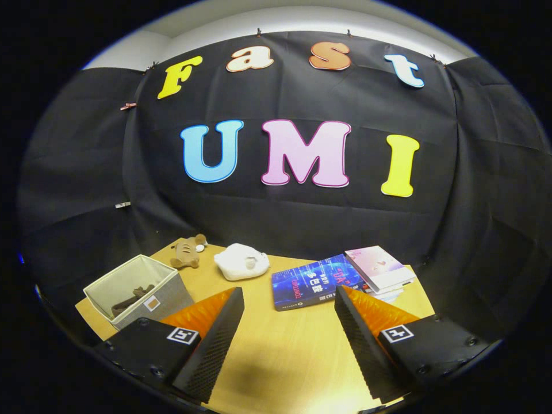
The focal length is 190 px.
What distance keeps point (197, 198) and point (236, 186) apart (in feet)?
0.772

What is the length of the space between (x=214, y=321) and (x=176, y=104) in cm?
112.6

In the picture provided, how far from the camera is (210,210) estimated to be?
90.0 cm

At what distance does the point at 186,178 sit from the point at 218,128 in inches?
12.93

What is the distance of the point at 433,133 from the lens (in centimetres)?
58.3

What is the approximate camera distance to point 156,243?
105.5 centimetres

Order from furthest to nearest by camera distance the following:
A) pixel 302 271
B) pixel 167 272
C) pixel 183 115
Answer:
pixel 183 115 → pixel 302 271 → pixel 167 272

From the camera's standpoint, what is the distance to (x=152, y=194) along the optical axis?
3.239 feet

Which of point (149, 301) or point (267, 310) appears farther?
point (267, 310)

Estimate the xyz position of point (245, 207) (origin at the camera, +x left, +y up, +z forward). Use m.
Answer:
(0.138, -0.001, 0.854)

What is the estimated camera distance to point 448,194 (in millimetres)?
644

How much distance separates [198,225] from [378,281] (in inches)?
35.22

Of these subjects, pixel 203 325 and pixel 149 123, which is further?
pixel 149 123

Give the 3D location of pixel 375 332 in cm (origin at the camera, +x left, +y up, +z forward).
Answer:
(-5.1, -7.7, 6.8)

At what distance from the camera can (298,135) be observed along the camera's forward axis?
720 mm

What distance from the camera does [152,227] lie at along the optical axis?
1035 millimetres

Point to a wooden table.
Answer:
(288, 356)

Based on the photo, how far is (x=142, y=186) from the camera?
3.174 ft
